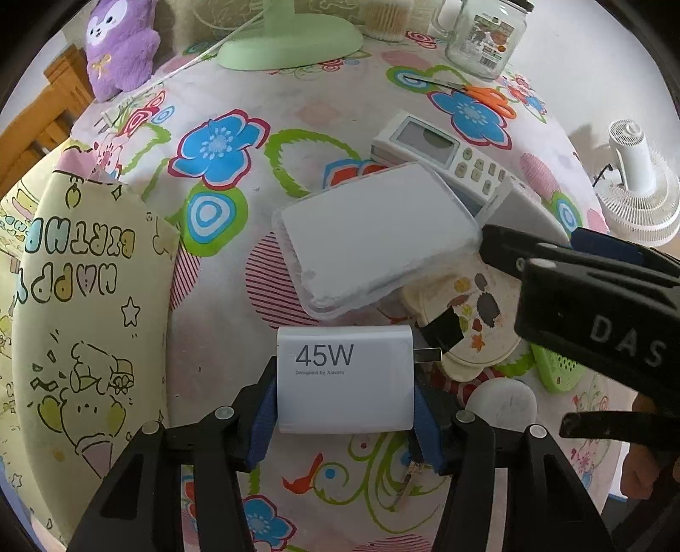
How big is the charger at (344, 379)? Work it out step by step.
Actual size: about 5.4 cm
Opposite edges: (276, 380), (413, 379)
Apparent size = sqrt((413 - 276)^2 + (380 - 379)^2) = 137 px
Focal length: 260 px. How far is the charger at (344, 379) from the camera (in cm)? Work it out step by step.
Distance from the camera = focal length * actual size / apparent size = 260 * 5.4 / 137 = 10.2 cm
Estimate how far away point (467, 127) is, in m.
0.169
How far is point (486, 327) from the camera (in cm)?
12.5
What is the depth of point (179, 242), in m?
0.134
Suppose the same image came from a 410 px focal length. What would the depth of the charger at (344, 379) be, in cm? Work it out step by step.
Distance from the camera = focal length * actual size / apparent size = 410 * 5.4 / 137 = 16.2 cm
